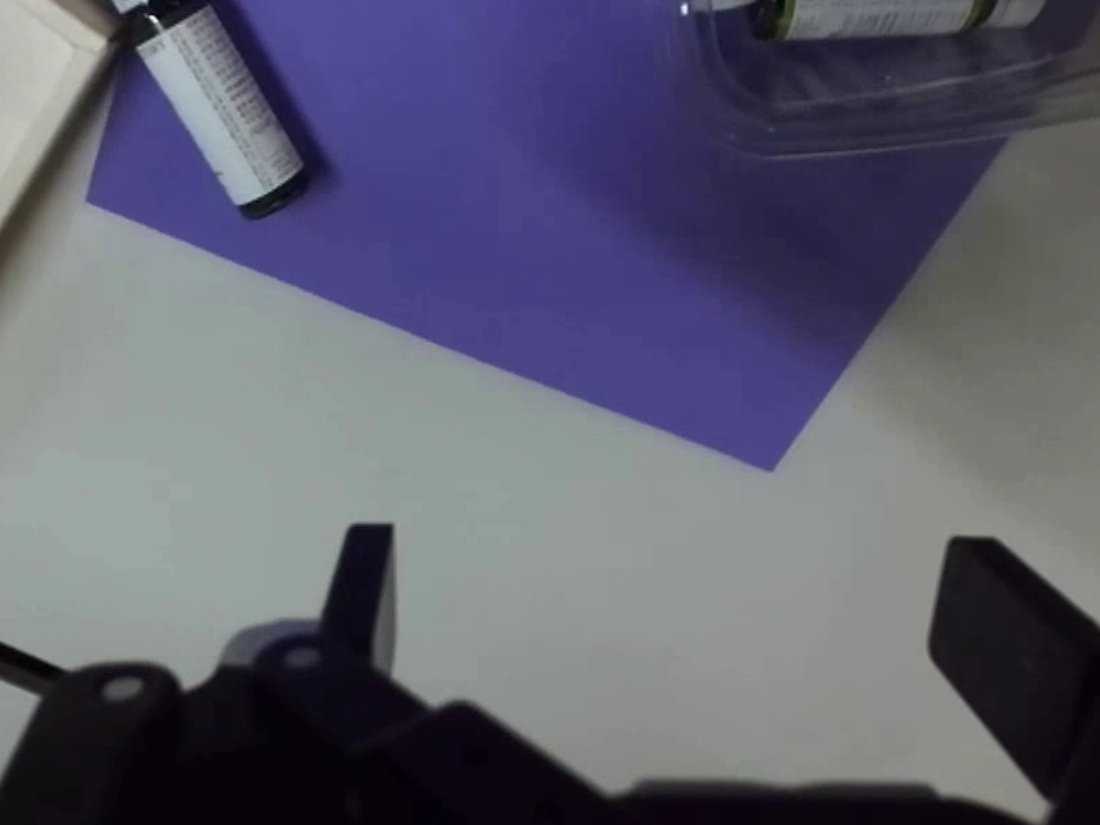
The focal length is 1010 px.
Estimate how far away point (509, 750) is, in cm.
9.3
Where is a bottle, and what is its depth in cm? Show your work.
Pixel: (186, 50)
Opposite edges: (163, 91), (234, 47)
Apparent size = √((234 − 163)² + (91 − 47)²) = 84 px
Real size ≈ 2.3 cm
Distance = focal length × real size / apparent size = 1010 × 2.3 / 84 = 27.7 cm
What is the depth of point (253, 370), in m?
0.354
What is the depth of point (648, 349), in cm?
35.5
